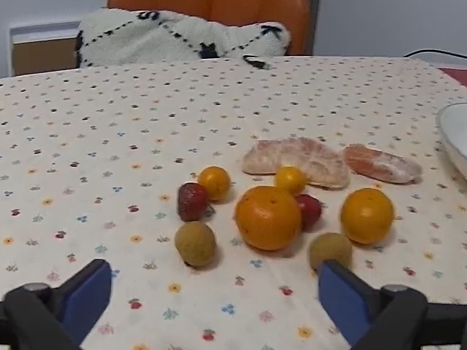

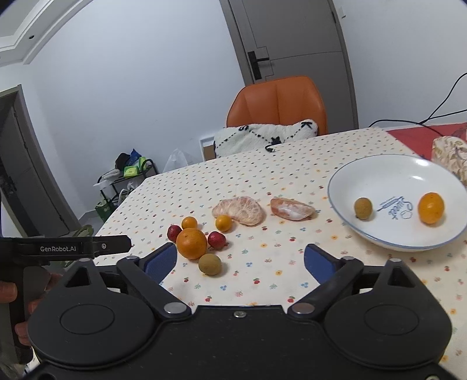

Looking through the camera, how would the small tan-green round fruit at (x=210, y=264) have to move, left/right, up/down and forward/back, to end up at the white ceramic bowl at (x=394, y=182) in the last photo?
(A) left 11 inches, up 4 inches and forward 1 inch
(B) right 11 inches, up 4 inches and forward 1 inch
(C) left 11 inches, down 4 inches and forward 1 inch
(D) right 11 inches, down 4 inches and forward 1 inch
(B) right 11 inches, up 4 inches and forward 1 inch
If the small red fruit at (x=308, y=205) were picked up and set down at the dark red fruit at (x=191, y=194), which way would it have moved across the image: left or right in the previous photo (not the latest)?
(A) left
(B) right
(A) left
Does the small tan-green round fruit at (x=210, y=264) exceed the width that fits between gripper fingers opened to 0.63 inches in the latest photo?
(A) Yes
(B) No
(A) Yes
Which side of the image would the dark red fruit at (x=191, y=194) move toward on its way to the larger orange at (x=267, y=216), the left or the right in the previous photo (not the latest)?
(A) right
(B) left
(A) right
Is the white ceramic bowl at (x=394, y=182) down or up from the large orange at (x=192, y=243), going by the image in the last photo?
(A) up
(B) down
(A) up
